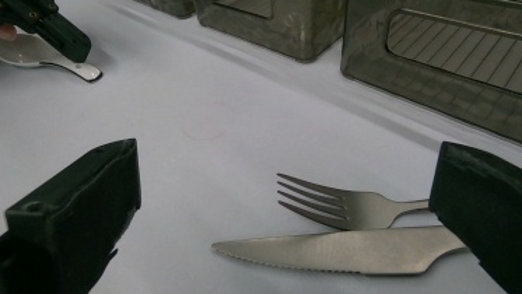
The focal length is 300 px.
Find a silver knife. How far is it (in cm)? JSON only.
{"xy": [398, 251], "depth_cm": 13.9}
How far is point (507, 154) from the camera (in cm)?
16.8
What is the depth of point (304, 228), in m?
0.156
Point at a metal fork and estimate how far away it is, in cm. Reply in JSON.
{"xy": [358, 210], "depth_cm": 15.6}
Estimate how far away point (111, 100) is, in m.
0.258
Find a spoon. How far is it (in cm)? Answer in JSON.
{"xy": [27, 52], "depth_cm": 31.3}
